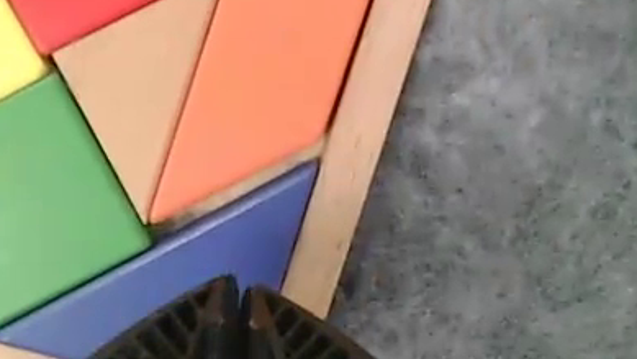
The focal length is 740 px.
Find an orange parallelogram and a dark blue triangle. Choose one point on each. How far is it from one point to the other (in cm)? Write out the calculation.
Orange parallelogram: pixel (279, 40), depth ≈ 13.6 cm
Dark blue triangle: pixel (172, 276), depth ≈ 14.1 cm
Difference across the image ≈ 4.8 cm
Depth difference = 14.1 - 13.6 = 0.5 cm
Total distance = √(difference across the image² + depth difference²) = √(4.8² + 0.5²) = 4.8 cm
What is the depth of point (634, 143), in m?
0.148
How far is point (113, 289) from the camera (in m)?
0.140
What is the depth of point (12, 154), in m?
0.136
